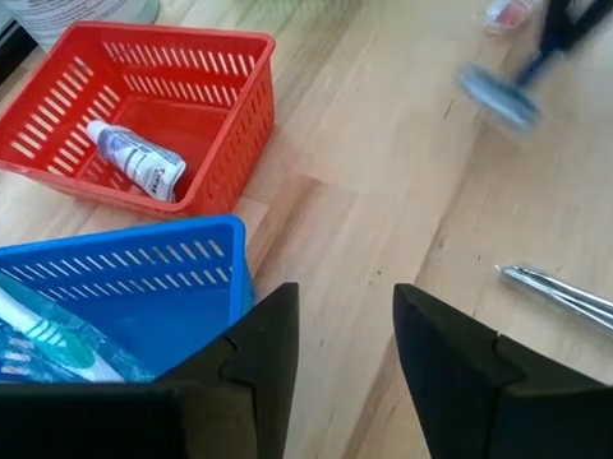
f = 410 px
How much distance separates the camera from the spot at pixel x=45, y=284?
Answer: 8.4 in
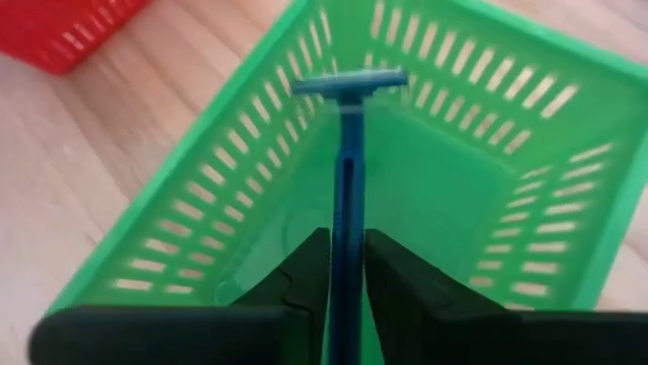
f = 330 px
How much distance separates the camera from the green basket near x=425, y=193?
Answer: 5.8 in
